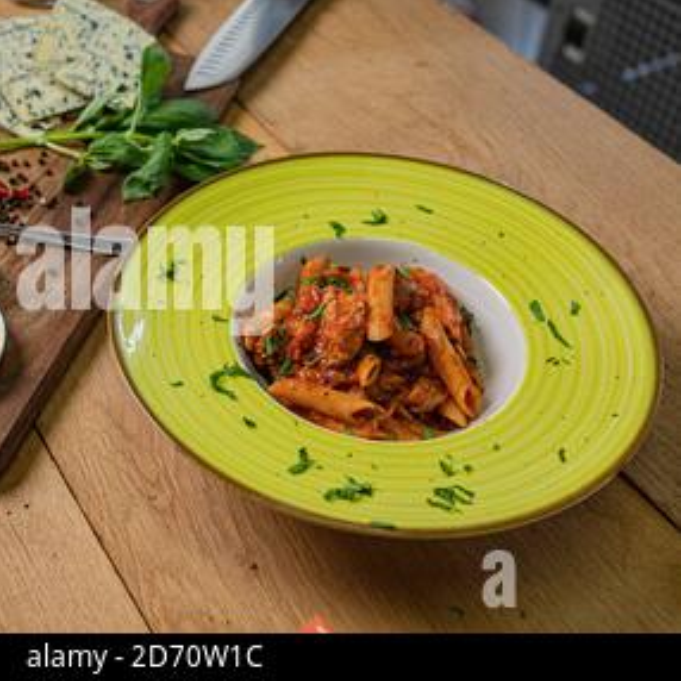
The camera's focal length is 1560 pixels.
Teleop here, how wide is the pasta dish so I can set the jaws?
A: 4.9 inches
B: 2.4 inches
C: 1.2 inches
Answer:
A
Figure out whether the green herb sprig @ (141, 139) or the pasta dish is nearer the camera.
A: the pasta dish
B: the green herb sprig
Answer:
A
longest dimension the green ceramic plate
A: 11.0 inches
B: 15.9 inches
C: 7.6 inches
D: 23.0 inches
Answer:
A
Find the distance between the green ceramic plate and the camera.
A: 33.4 inches
B: 17.3 inches
Answer:
A
